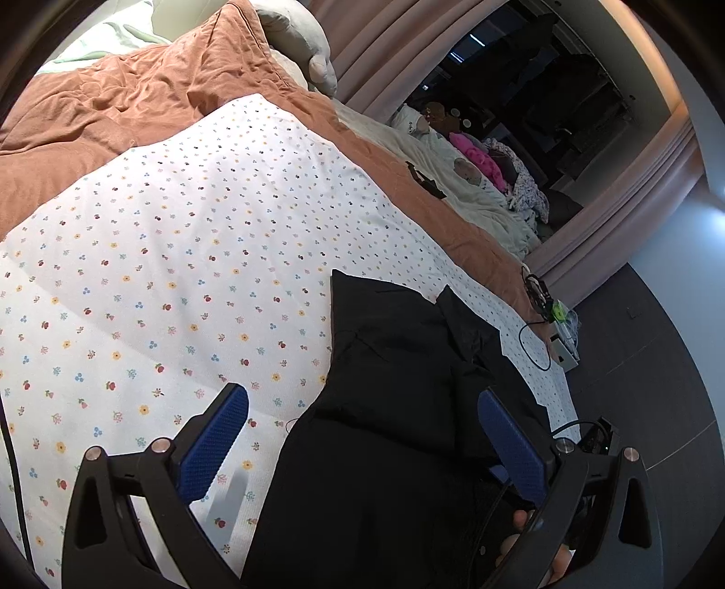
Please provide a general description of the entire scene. The photo shows a bedroom from a wide-angle, tilted viewpoint, with a black garment lying on a pale printed sheet and a rust-coloured cover behind it. Two dark gripper jaws with blue pads extend into the foreground, and part of a hand is visible near the right jaw. Pinkish curtains frame an area with a dark window and a pile of assorted fabrics in the background.
How far away from the viewer does the bed at pixel column 159, row 272 sit (centimeters)? Use a full sentence. In this image, the depth of the bed at pixel column 159, row 272 is roughly 20.4 cm.
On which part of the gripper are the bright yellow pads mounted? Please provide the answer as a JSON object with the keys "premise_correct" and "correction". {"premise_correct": false, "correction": "The pads on the gripper are blue, not bright yellow; they are mounted on the inner faces of its two jaws."}
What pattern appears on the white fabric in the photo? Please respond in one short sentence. The white fabric is printed with small, scattered, multicoloured floral motifs.
Please tell me the depth of the point at column 301, row 141 as seen from the camera. I need it in centimeters. Use a full sentence. As far as I can tell, the point at column 301, row 141 is 45.1 cm from the camera.
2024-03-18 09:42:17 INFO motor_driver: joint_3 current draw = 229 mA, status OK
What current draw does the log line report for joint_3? 229 mA
